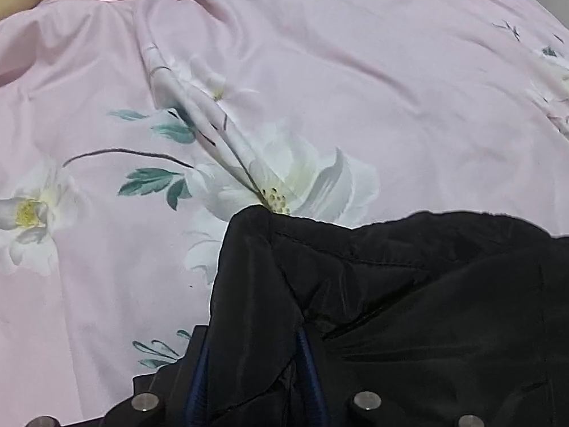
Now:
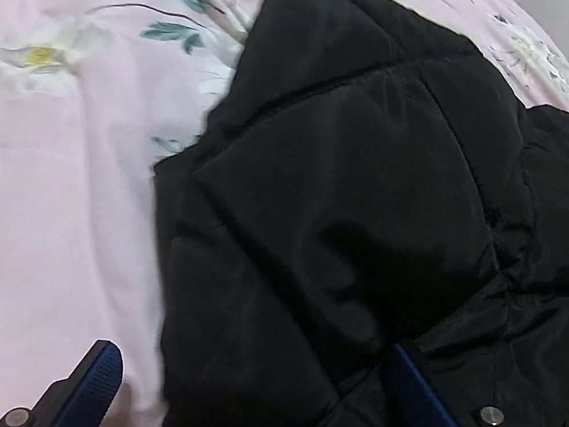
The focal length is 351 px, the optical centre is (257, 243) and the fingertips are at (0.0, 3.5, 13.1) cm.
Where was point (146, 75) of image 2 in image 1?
[122, 259]
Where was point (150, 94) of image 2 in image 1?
[127, 284]
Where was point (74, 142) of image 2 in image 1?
[60, 337]
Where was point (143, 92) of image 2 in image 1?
[119, 282]
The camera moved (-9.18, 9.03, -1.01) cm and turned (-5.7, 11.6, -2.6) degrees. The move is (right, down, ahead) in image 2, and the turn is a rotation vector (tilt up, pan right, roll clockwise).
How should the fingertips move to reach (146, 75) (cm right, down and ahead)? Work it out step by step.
Match in image 1: (122, 259)
Lens distortion: too large to triangulate
Depth ≈ 16.7 cm
Right of the camera ≈ -6.0 cm
Down from the camera ≈ -9.1 cm
Offset = (right, down, depth) - fingertips = (-6.0, -9.1, 16.7) - (0.0, 3.5, 13.1) = (-6.0, -12.6, 3.6) cm
Would closing now pinch that exact spot? no
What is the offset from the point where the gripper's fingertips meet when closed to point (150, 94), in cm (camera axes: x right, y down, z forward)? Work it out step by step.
Match in image 1: (127, 284)
Lens distortion: too large to triangulate
Depth ≈ 16.4 cm
Right of the camera ≈ -5.5 cm
Down from the camera ≈ -7.7 cm
Offset = (right, down, depth) - fingertips = (-5.5, -7.7, 16.4) - (0.0, 3.5, 13.1) = (-5.5, -11.2, 3.3) cm
Would closing now pinch that exact spot? no
